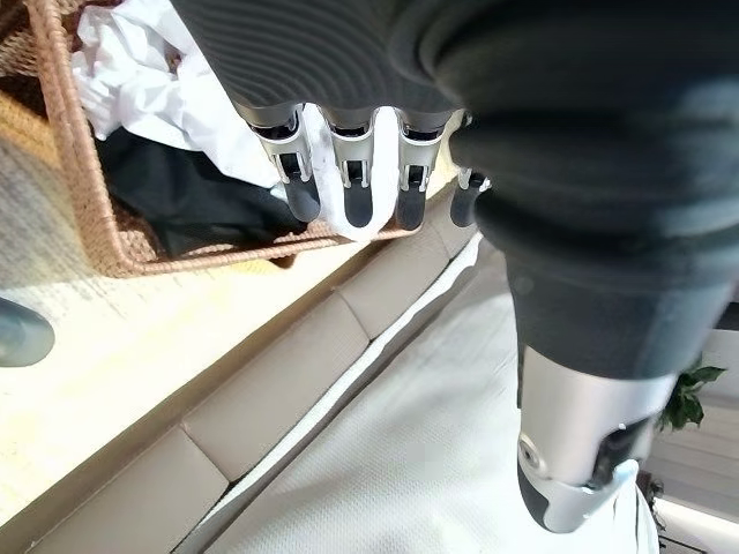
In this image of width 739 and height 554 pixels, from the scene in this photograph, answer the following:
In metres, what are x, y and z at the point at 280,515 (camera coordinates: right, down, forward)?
(-0.089, 0.193, 0.321)

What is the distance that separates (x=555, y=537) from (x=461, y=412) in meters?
0.14

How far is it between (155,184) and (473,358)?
0.38 meters

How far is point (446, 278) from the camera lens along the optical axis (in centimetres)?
56.7

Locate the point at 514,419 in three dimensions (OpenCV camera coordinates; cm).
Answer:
(14.1, 12.7, 37.9)

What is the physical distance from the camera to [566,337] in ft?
0.20

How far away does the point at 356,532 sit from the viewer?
0.985ft

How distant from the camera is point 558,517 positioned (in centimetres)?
8.8

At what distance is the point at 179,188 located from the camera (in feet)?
1.06

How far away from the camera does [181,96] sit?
30.5 cm

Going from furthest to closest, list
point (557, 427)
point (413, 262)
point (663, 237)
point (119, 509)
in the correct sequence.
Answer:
point (413, 262)
point (119, 509)
point (557, 427)
point (663, 237)

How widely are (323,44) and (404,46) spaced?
1.9cm

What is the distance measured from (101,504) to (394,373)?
0.982 ft

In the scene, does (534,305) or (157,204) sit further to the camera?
(157,204)

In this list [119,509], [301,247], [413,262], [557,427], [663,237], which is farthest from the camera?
[413,262]

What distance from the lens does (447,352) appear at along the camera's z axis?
1.488ft

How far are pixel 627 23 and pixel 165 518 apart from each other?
1.293 ft

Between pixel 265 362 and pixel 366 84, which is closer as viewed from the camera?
pixel 366 84

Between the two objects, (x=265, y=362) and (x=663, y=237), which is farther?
(x=265, y=362)

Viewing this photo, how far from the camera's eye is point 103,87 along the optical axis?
29.2 cm

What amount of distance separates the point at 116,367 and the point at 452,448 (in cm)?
43.7

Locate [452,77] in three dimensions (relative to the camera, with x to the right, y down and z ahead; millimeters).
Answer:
(12, -36, 58)

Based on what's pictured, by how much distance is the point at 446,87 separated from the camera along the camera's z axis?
2.45 inches
